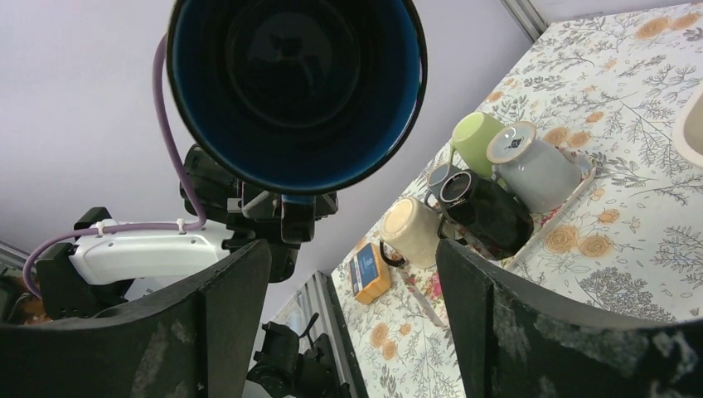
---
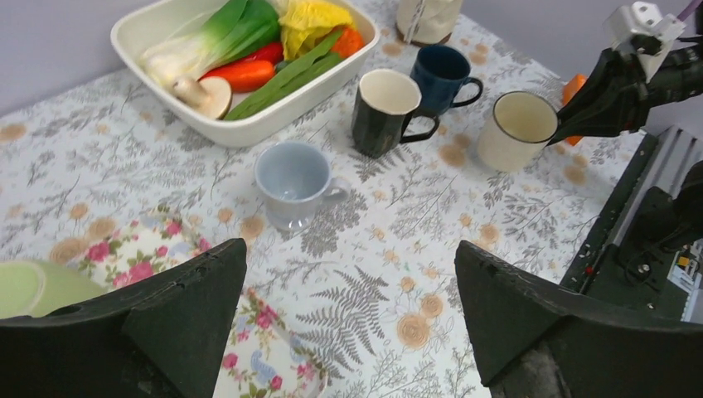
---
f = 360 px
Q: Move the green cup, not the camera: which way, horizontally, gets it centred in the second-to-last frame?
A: left
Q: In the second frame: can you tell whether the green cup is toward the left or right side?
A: left
